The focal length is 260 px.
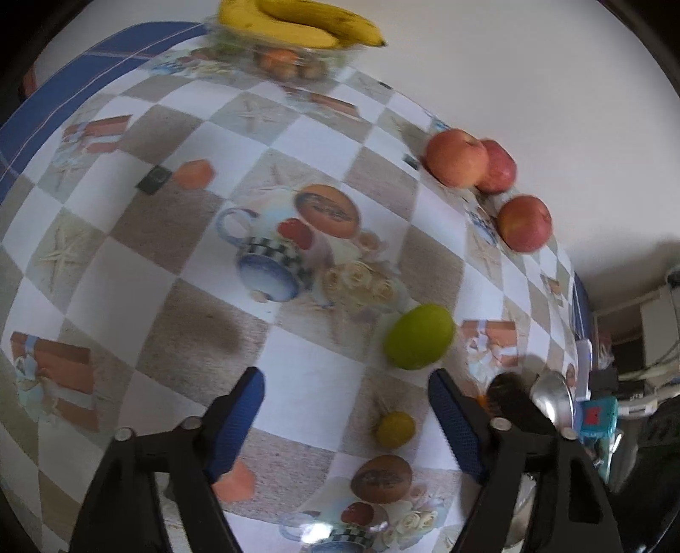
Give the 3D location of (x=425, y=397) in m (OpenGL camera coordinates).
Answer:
(0.062, -0.075, -0.183)

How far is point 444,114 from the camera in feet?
0.996

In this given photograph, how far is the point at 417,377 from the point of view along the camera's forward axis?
18.5 centimetres

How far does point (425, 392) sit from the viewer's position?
18.4cm

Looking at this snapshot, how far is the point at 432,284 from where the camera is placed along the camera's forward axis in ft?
0.681

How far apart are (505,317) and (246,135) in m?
0.300

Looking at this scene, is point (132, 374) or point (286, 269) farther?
point (286, 269)

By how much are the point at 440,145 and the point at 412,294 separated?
16.4 cm

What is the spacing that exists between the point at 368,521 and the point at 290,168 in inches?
10.65

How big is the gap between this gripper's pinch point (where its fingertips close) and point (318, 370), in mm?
32

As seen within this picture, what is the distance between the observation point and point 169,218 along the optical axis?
0.450ft

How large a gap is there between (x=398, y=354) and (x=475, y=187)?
275 millimetres

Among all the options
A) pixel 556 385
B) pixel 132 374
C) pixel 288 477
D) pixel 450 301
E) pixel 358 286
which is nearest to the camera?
pixel 132 374

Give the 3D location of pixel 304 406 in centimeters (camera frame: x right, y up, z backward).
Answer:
(-2.4, -6.4, -14.7)

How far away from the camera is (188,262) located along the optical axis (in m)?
0.138

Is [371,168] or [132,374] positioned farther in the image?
[371,168]

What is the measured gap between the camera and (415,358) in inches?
6.11

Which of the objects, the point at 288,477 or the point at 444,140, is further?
the point at 444,140

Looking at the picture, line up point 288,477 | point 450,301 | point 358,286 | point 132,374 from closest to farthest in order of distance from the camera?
point 132,374 → point 288,477 → point 358,286 → point 450,301

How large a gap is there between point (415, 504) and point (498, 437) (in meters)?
0.154

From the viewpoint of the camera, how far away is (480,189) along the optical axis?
0.296 meters

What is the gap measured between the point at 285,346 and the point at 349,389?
49mm

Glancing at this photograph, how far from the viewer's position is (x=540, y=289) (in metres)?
0.304

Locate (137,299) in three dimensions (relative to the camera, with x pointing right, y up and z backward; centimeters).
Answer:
(-12.3, 0.0, -11.9)

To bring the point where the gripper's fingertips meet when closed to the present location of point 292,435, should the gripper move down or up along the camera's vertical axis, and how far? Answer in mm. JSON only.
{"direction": "down", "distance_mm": 46}

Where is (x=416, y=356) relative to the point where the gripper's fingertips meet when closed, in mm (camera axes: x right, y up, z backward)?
(45, -1, -24)

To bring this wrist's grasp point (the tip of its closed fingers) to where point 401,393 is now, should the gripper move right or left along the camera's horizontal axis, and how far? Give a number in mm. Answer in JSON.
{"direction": "right", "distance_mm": 41}
